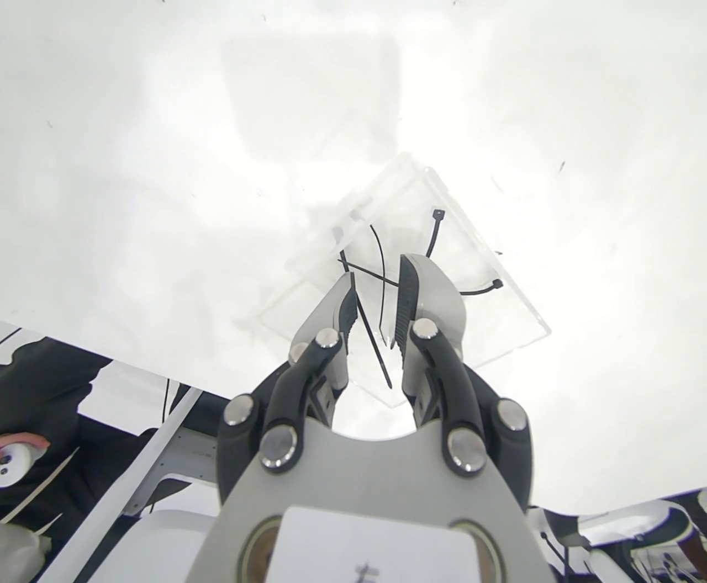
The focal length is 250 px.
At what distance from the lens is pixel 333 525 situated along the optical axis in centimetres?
4.5

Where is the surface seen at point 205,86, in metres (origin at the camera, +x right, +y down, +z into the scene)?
(-0.068, -0.075, 0.099)

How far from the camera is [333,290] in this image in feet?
0.359

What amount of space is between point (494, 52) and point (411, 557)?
0.145 m

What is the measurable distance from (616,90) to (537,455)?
320 millimetres

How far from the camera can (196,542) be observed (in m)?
0.301

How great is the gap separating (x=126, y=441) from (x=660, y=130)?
3.954 ft

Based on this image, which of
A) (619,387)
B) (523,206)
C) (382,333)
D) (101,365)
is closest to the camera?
(523,206)

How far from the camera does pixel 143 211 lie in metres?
0.127

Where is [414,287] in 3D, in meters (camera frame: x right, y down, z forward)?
(0.017, 0.006, 0.103)

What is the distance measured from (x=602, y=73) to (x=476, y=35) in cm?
5.2

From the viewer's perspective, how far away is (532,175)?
11.4 centimetres

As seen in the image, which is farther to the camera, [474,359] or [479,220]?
[474,359]

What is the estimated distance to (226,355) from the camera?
18.6cm

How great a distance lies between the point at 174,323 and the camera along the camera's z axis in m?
0.169

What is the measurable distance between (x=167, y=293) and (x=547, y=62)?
0.743 ft

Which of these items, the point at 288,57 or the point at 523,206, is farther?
the point at 523,206

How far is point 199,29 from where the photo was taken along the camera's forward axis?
9.0 cm

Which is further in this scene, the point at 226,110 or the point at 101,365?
the point at 101,365

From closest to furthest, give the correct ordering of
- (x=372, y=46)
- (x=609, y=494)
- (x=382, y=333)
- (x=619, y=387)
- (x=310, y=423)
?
(x=310, y=423)
(x=372, y=46)
(x=382, y=333)
(x=619, y=387)
(x=609, y=494)

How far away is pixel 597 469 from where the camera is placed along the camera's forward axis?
0.273 meters

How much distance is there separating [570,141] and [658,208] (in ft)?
0.205

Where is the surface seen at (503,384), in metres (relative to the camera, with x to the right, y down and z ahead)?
(0.104, 0.091, 0.198)
